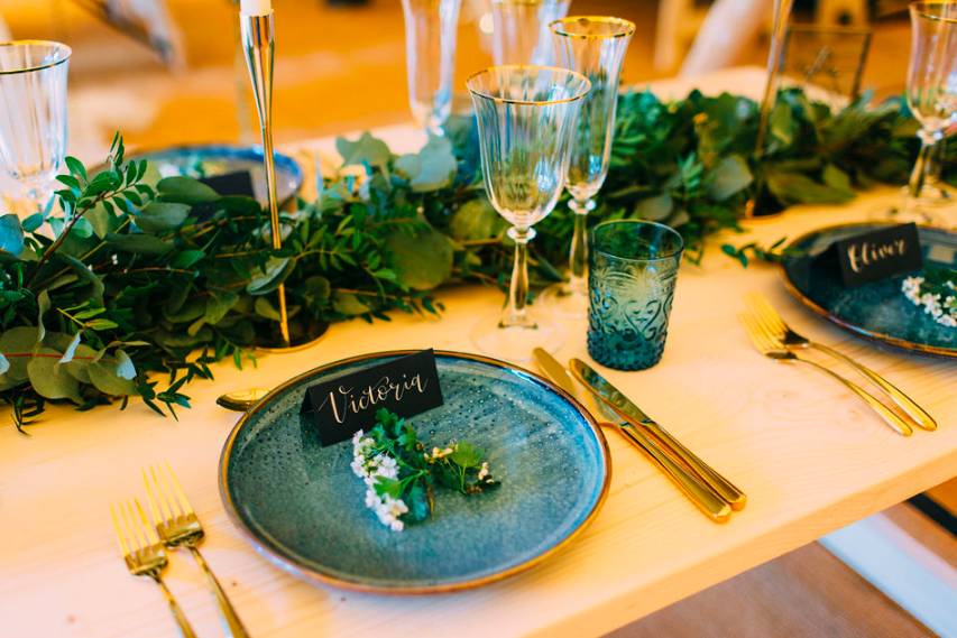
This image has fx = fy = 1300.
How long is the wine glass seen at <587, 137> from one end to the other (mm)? 238mm
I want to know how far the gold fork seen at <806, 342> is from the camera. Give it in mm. 1009mm
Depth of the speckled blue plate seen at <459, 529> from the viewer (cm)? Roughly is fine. 80cm
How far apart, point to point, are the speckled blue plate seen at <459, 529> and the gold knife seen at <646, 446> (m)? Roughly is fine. 0.16m
